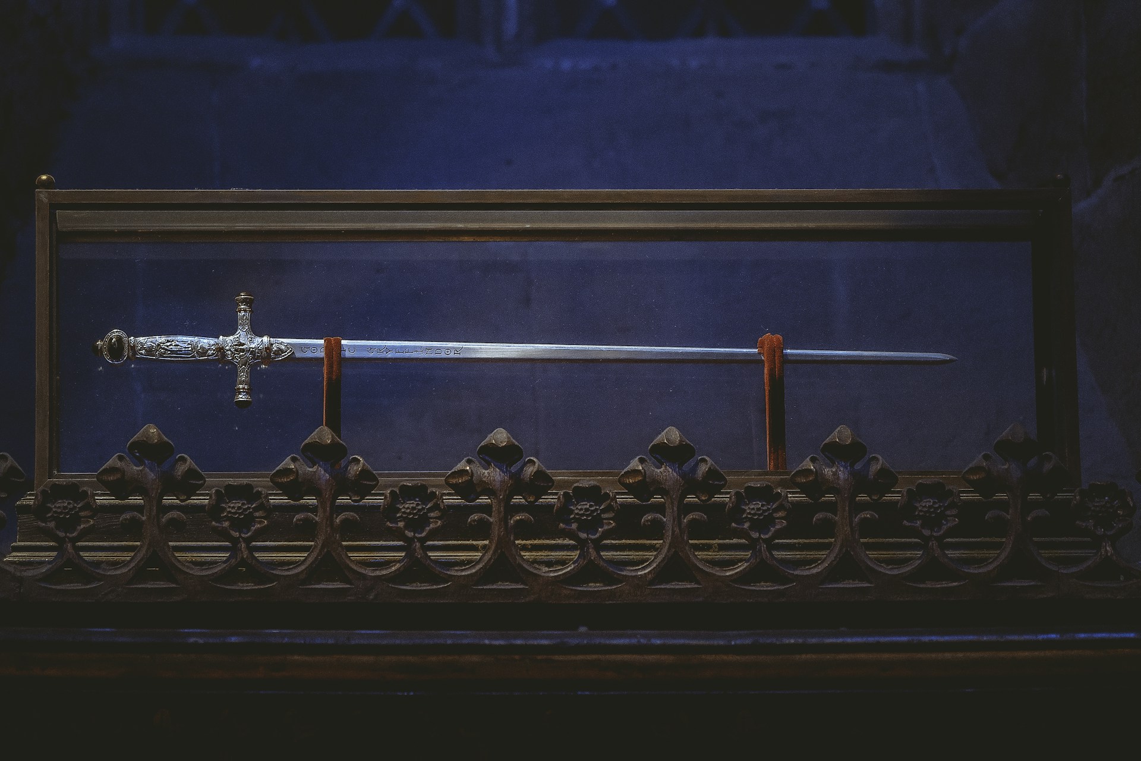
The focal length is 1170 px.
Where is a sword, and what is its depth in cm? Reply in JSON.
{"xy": [311, 348], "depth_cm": 124.9}
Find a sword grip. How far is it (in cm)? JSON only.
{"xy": [155, 347], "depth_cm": 120.8}
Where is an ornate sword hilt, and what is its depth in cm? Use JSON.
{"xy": [203, 348], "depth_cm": 122.4}
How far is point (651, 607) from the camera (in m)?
0.875
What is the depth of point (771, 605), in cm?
87.9
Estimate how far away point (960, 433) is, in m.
1.257
